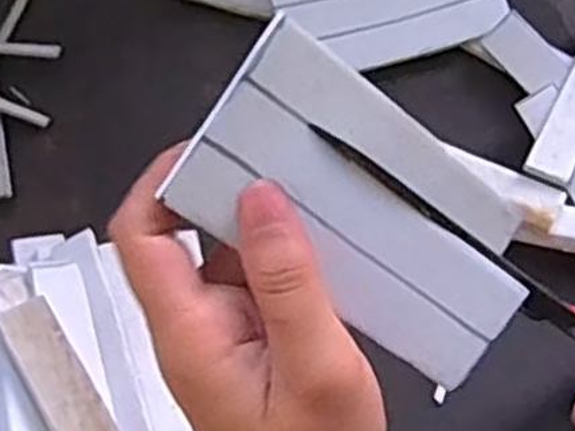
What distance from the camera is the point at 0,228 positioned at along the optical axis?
41.2 centimetres

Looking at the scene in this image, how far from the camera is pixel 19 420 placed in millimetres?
323

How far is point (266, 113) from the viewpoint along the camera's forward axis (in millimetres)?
243

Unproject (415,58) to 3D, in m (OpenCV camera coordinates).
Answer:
(0.061, -0.074, 0.407)

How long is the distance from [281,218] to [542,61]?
19.9 cm

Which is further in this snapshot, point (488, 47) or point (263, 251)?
point (488, 47)

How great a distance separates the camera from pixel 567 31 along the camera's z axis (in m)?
0.405

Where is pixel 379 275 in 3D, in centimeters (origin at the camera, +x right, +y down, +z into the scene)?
(2.7, 1.8, 25.7)

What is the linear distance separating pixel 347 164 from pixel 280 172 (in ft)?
0.064

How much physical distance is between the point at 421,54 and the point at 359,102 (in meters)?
0.168

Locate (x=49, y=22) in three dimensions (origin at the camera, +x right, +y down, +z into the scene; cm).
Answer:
(-11.6, -9.5, 44.6)

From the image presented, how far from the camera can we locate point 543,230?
0.358 meters

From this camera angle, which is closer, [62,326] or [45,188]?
[62,326]

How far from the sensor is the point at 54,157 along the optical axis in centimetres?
42.6

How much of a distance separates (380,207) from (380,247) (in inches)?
0.47

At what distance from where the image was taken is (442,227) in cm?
25.4

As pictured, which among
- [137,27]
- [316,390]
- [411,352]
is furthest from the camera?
[137,27]

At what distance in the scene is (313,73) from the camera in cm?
24.4

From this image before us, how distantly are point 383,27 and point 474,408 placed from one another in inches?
7.16

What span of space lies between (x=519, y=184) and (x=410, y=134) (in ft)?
0.415

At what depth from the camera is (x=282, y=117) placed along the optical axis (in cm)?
24.4

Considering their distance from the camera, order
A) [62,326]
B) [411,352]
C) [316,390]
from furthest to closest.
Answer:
[62,326]
[411,352]
[316,390]

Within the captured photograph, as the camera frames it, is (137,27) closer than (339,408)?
No
